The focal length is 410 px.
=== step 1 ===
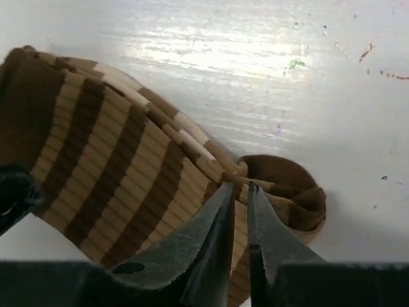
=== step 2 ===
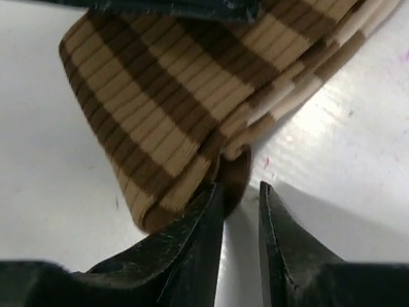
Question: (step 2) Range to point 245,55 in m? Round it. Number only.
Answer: 0.15

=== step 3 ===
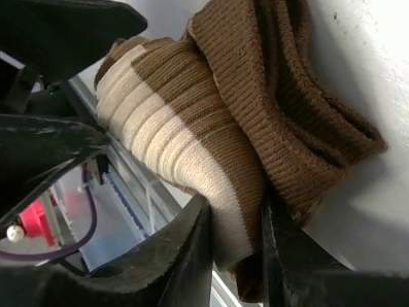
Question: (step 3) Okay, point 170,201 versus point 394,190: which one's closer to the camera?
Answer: point 394,190

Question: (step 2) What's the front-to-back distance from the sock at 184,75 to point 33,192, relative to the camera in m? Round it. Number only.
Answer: 0.04

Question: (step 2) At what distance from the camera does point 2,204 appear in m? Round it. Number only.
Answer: 0.19

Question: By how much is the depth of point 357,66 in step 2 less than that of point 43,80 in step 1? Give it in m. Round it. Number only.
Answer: 0.05

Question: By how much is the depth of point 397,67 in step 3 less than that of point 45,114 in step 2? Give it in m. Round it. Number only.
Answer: 0.10

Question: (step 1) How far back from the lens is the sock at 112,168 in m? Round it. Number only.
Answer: 0.20

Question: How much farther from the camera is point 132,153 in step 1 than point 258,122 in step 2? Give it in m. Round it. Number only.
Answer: 0.05

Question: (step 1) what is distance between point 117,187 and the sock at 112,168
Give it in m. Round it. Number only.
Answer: 0.01

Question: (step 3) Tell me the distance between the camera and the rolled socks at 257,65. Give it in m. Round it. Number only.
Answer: 0.11

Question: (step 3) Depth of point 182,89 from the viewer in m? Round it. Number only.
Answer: 0.13

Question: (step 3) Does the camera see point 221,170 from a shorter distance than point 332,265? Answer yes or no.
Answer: No

